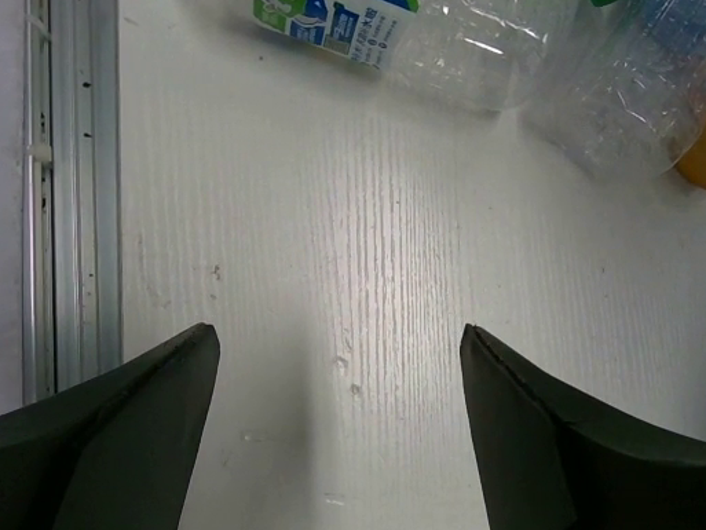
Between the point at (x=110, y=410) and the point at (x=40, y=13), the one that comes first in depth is the point at (x=110, y=410).
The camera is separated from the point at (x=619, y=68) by ten inches.
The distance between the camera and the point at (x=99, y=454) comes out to three inches.
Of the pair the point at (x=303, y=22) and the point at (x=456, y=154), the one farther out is the point at (x=456, y=154).
